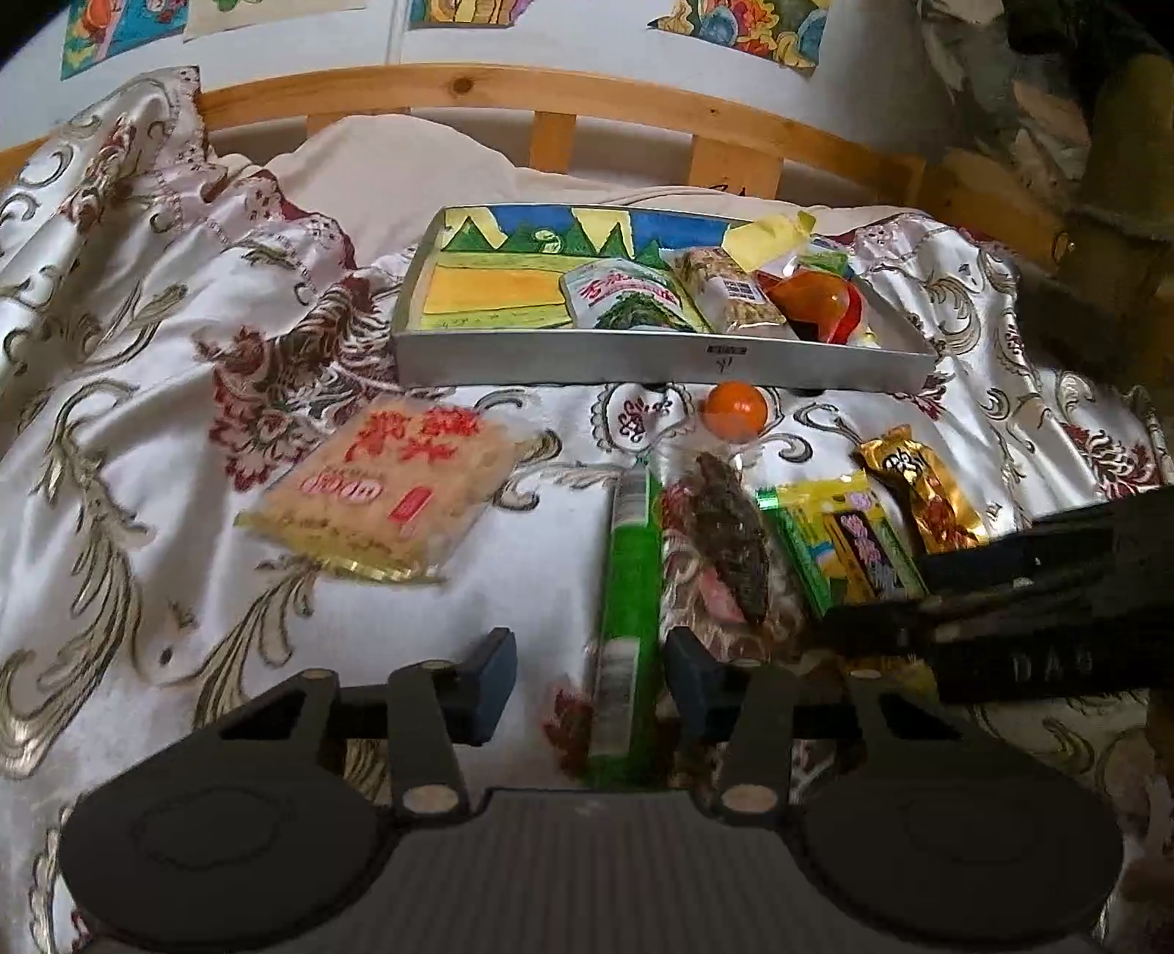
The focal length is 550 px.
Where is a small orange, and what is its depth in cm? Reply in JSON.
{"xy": [735, 405], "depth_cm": 27.3}
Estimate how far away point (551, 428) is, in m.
0.269
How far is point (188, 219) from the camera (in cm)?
29.6
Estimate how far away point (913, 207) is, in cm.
57.1
